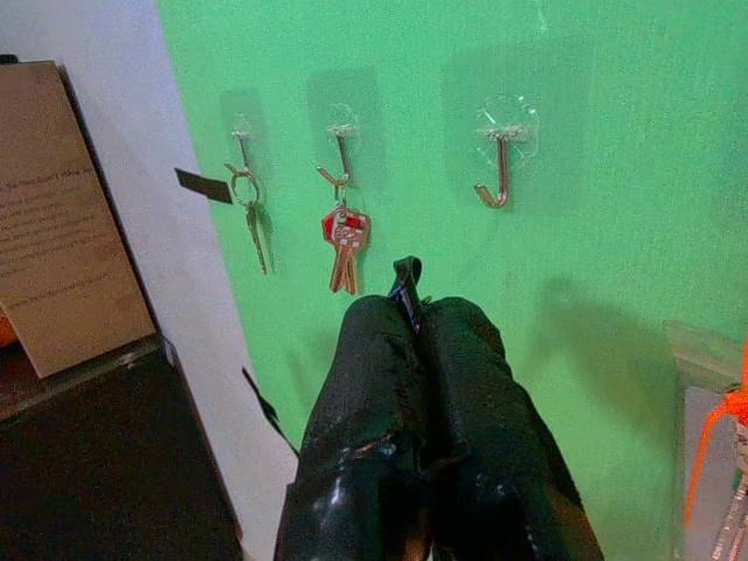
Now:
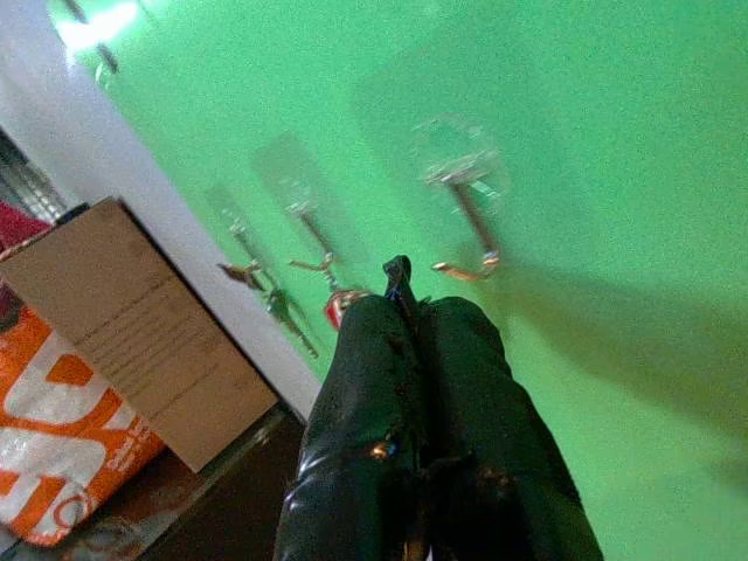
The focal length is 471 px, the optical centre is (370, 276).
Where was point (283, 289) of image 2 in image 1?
[260, 203]
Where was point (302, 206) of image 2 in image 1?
[341, 128]
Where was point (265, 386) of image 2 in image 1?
[148, 312]
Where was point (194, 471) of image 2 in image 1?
[39, 376]
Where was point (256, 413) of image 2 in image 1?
[130, 336]
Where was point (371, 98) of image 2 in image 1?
[465, 64]
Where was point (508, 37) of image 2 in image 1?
[585, 60]
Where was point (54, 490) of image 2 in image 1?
out of view
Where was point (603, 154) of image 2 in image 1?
[607, 143]
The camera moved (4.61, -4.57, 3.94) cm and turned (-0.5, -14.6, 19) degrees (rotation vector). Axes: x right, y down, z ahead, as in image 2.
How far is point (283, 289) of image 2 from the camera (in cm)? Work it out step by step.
Match in image 1: (260, 203)
Lens distortion: small
Without the rotation = (260, 203) rotated by (0.5, 14.6, -19) degrees = (362, 220)
Parallax in x = 362 − 283 = 79 px
Pixels from centre = 362 − 370 = -8 px
Depth = (focal length × move right − pixels from centre × move ahead) / parallax = (471 × 4.61 − (-8) × 3.94) / 79 = (2171.31 − (-31.52)) / 79 = 2202.83 / 79 = 27.9 cm
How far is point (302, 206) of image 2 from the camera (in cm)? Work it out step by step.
Match in image 1: (341, 128)
Lens distortion: small
Without the rotation = (341, 128) rotated by (0.5, 14.6, -19) degrees = (412, 121)
Parallax in x = 412 − 302 = 110 px
Pixels from centre = 412 − 370 = 42 px
Depth = (focal length × move right − pixels from centre × move ahead) / parallax = (471 × 4.61 − 42 × 3.94) / 110 = (2171.31 − 165.48) / 110 = 2005.83 / 110 = 18.2 cm
